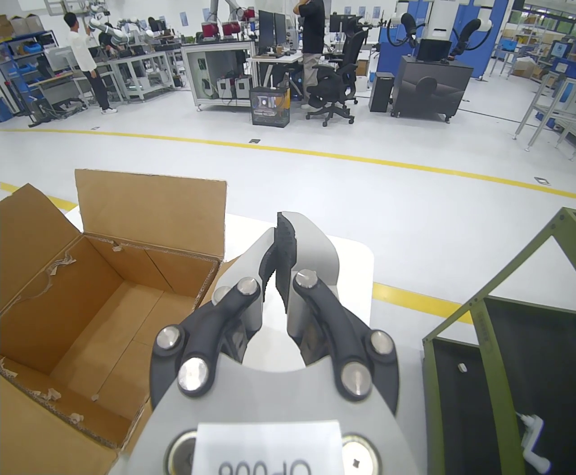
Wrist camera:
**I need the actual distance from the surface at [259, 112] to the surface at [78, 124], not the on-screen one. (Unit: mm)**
approx. 3158mm

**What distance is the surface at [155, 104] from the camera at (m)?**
approx. 3.873m

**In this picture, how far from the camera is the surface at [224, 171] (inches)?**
approx. 80.2in

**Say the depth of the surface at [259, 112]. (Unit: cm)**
approx. 277.3cm

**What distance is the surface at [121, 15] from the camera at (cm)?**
approx. 459.8cm

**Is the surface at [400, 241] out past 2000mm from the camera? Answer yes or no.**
no

